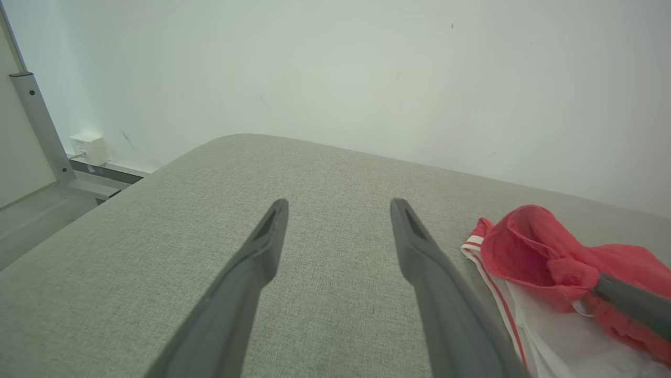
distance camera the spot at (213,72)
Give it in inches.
25.0 inches
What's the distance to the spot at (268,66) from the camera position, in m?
0.607 metres
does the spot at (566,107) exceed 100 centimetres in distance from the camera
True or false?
false
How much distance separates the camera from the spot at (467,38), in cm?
51.4 centimetres
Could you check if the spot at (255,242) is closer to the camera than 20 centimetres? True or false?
true
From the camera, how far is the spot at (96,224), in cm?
25.5 centimetres
